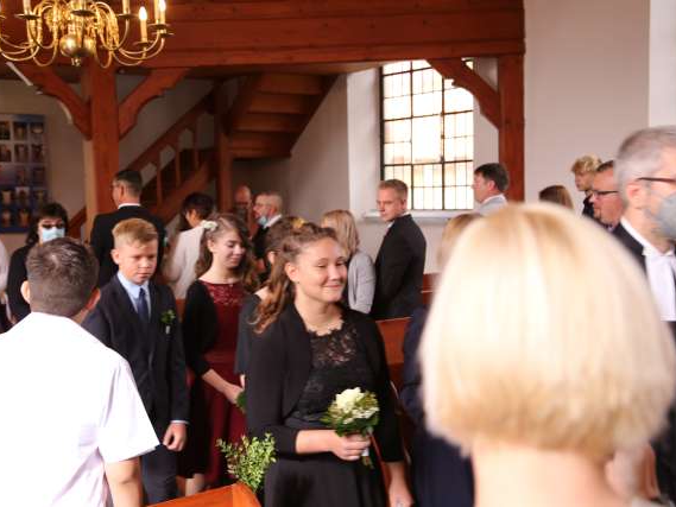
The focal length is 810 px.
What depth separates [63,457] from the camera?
217 cm

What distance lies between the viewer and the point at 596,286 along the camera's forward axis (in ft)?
3.51

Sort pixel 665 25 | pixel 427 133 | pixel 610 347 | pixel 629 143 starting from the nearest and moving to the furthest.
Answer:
pixel 610 347, pixel 629 143, pixel 665 25, pixel 427 133

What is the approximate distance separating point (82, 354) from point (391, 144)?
10.1 metres

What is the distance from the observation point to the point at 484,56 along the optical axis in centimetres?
908

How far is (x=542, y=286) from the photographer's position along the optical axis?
1.07 metres

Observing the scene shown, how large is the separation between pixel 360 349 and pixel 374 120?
9.45m

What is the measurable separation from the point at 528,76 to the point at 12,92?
7.62m

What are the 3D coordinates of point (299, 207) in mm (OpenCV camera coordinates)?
(-617, -752, 13103)

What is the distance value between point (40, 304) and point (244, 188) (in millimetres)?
7832

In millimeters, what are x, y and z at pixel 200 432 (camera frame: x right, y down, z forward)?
(-747, 972, 4366)

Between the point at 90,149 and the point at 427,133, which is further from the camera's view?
the point at 427,133

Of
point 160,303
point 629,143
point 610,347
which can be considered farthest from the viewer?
point 160,303

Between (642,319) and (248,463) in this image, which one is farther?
(248,463)

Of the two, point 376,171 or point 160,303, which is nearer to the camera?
point 160,303

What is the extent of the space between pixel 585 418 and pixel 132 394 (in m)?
1.49

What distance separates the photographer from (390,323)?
15.2 ft

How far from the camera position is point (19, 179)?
39.9 ft

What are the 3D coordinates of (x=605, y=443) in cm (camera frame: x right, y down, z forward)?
(37, 26, 113)

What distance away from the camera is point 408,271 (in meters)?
5.82

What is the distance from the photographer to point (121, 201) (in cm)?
623

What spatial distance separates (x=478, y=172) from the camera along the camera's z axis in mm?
6444

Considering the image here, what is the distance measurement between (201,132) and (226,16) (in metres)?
5.13
